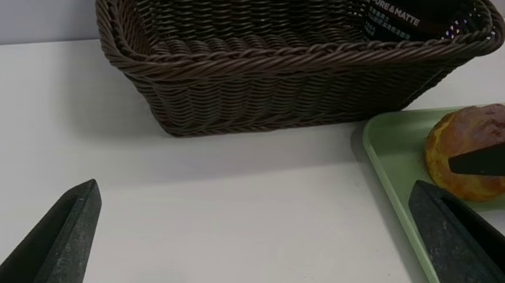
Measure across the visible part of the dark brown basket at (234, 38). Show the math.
True size ~ 26.0 cm
Opposite edges: (105, 55), (481, 55)
Size in the image = 481 - 105 = 376 px
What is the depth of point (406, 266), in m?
0.29
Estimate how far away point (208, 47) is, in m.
0.42
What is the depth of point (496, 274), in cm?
8.2
